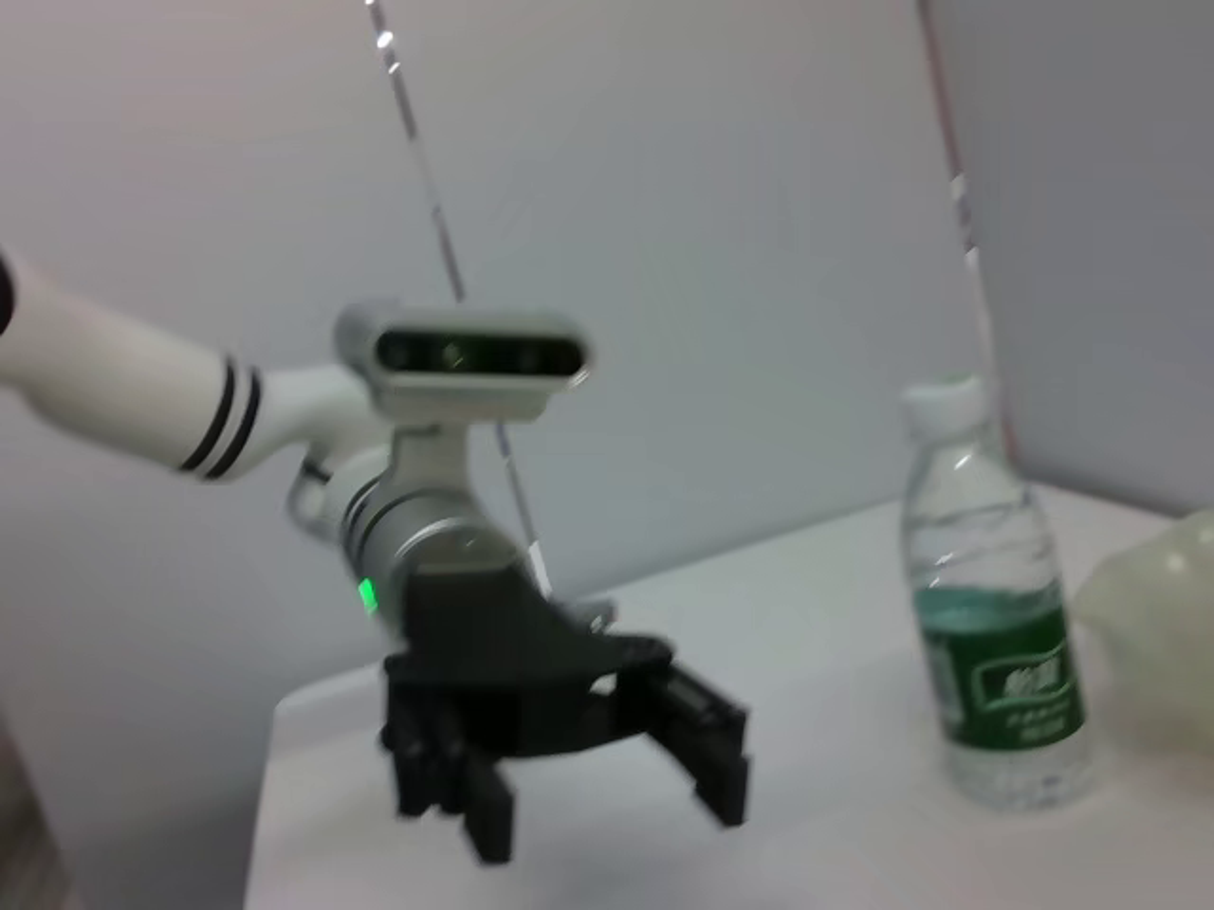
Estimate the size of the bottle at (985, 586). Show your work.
Actual size ~ 17.6 cm
Endpoints: (942, 383), (1032, 806)
Size in the image = sqrt((1032 - 942)**2 + (806 - 383)**2) = 432 px
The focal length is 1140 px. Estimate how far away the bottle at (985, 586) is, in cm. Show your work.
Depth = focal length * actual size / size in the image = 1140 * 17.6 / 432 = 46.4 cm
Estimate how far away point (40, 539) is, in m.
0.823
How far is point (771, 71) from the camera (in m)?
0.873
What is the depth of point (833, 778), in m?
0.534
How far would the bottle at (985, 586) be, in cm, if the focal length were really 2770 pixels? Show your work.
Depth = focal length * actual size / size in the image = 2770 * 17.6 / 432 = 112.9 cm
